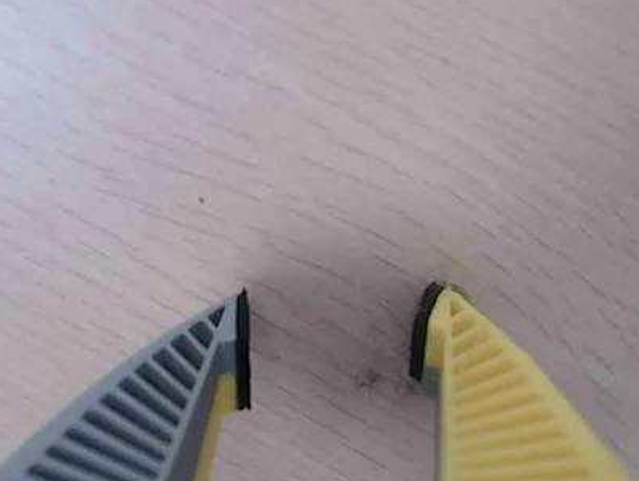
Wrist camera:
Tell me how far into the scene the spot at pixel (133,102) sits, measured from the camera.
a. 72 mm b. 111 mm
b. 111 mm
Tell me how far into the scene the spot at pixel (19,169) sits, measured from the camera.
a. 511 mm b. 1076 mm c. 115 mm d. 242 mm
c. 115 mm
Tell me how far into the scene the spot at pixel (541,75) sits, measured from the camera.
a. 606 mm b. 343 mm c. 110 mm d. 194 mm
c. 110 mm
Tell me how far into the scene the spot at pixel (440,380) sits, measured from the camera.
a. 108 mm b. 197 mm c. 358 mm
a. 108 mm
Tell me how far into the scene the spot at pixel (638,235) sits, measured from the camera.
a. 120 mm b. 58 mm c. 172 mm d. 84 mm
a. 120 mm
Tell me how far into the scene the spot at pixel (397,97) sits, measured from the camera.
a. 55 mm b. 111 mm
b. 111 mm
